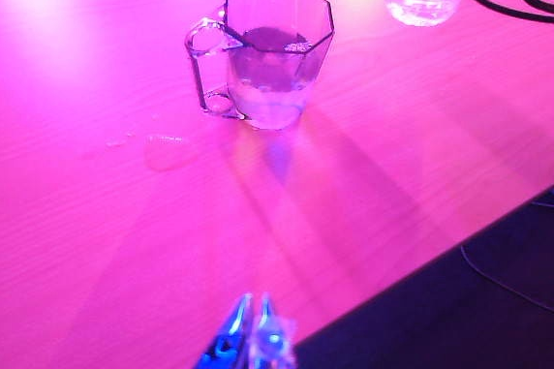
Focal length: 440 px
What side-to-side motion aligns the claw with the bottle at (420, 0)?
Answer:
right: 10.7 cm
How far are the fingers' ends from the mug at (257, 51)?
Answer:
about 21.9 cm
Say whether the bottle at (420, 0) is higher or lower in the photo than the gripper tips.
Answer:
higher
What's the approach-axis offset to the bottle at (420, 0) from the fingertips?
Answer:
about 31.1 cm
